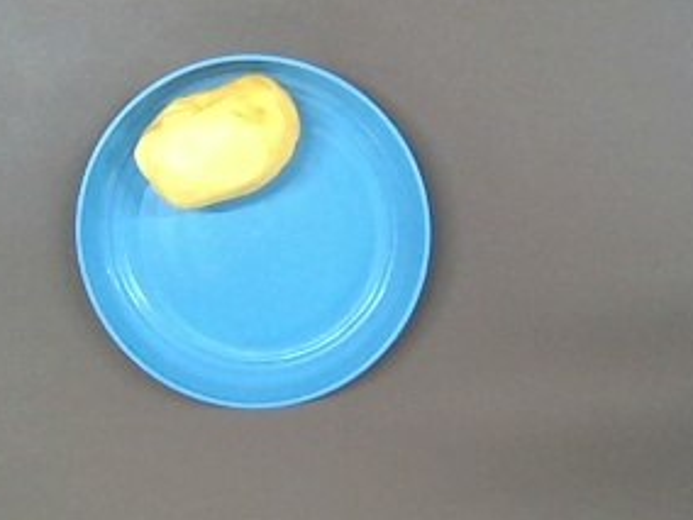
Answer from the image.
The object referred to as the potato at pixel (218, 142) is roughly 3.5 inches long.
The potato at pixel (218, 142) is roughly 2.4 inches across.
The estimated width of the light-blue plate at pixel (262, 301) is 7.9 inches.
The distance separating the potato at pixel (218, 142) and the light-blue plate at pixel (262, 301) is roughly 4.1 inches.
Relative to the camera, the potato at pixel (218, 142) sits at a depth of 19.6 inches.
